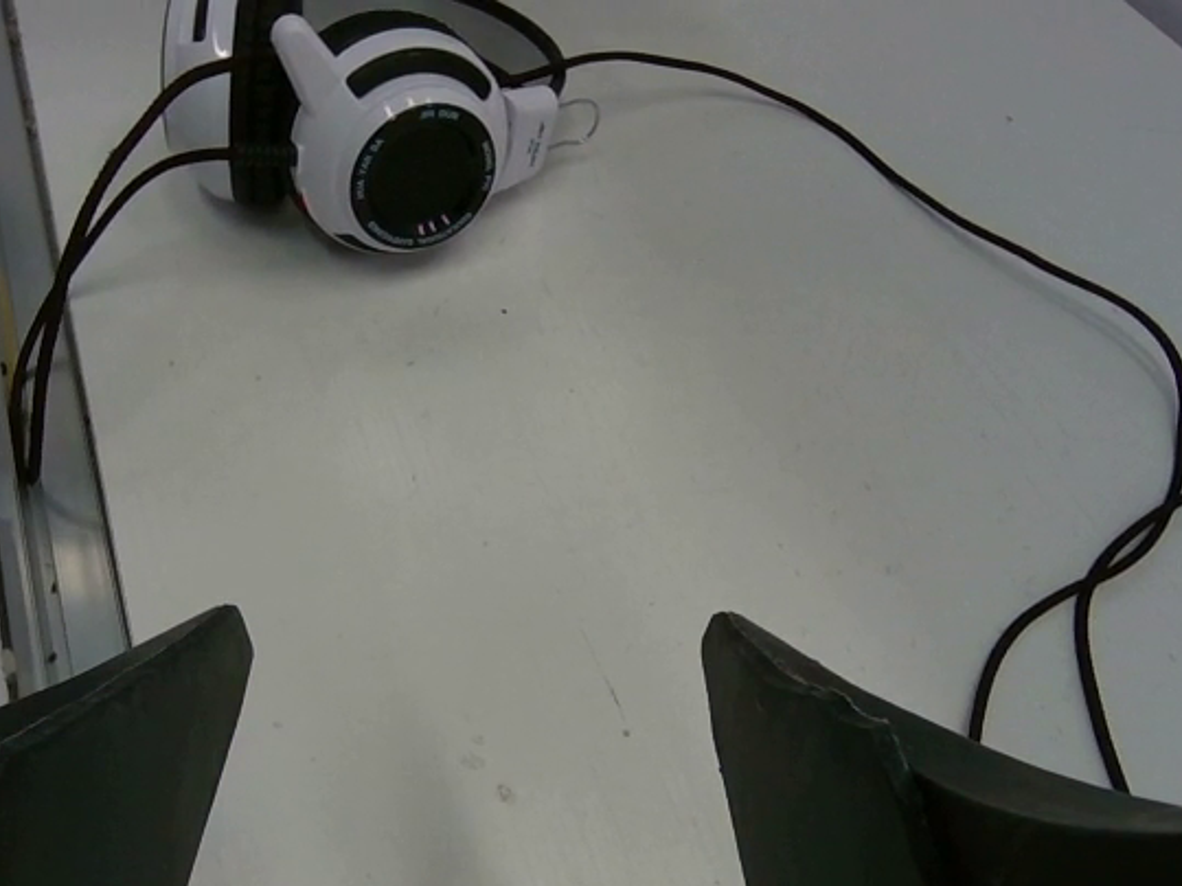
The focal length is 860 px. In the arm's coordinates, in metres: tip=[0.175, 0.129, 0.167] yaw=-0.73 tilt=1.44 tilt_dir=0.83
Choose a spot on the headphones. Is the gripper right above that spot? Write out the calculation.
Headphones: pixel (369, 119)
Going straight down, the gripper lands at: (443, 834)
Gap right in the picture ~ -0.044 m
Gap up in the picture ~ 0.246 m
Picture right, in the arm's axes = (cos(yaw), sin(yaw)) = (cos(-0.73), sin(-0.73)) = (0.745, -0.667)
Picture up, in the arm's axes = (-sin(yaw), cos(yaw)) = (0.667, 0.745)
Move = gap right * picture right + gap up * picture up = -0.044 * (0.745, -0.667) + 0.246 * (0.667, 0.745) = (0.131, 0.213) m
New position = tip + move = (0.175, 0.129) + (0.131, 0.213) = (0.306, 0.342) m
Length of the move = sqrt(0.131**2 + 0.213**2) = 0.250 m
Lined up (within 0.02 m)? 0.250 >= 0.02, so no
